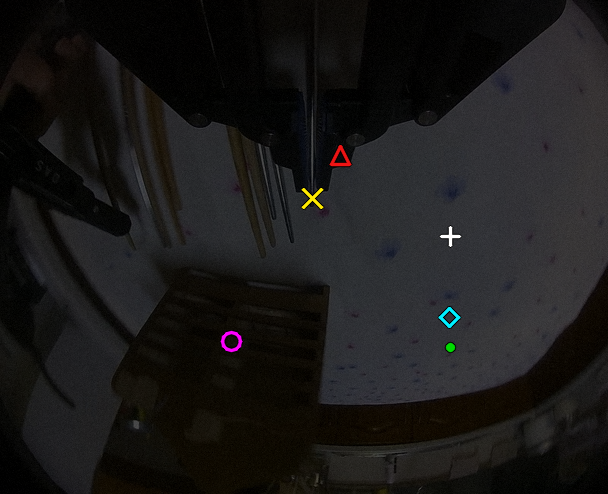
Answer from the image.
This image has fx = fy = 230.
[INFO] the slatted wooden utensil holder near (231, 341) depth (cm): 14.1
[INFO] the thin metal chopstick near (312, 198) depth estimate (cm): 13.6
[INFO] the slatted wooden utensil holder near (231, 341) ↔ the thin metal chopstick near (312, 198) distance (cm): 10.7
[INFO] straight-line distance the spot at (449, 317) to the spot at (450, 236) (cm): 9.5
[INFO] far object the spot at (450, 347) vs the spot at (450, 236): spot at (450, 347)
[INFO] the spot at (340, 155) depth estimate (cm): 8.3
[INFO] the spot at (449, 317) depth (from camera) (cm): 18.6
